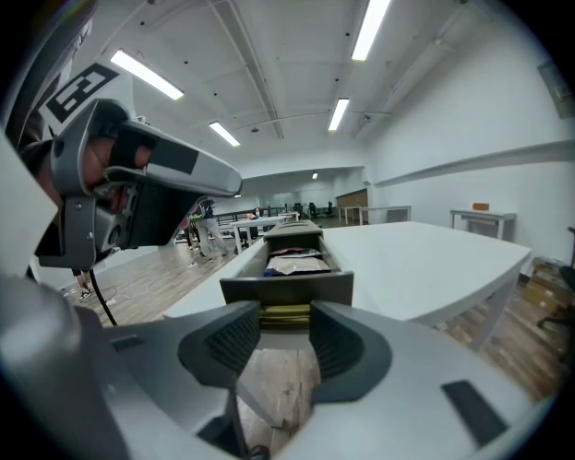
Tell me whether pixel 209,124 is closer to the camera than pixel 320,206. True or false? true
Give me the depth of pixel 326,117. (Unit: meters) Digits only. 3.20
What is the distance between pixel 209,124 and pixel 304,135, measured point to point in meters? Digits only. 3.07
Checking: how far is pixel 317,240 from my camera right now in meters? Digits only. 0.24
I'd like the distance from the camera to pixel 280,135. (Unit: meters) Digits only. 4.07
Range to pixel 304,135 in meters? Digits only. 4.17
Please report the distance between the lens and pixel 168,293. (Unit: meters) Digits only. 1.43
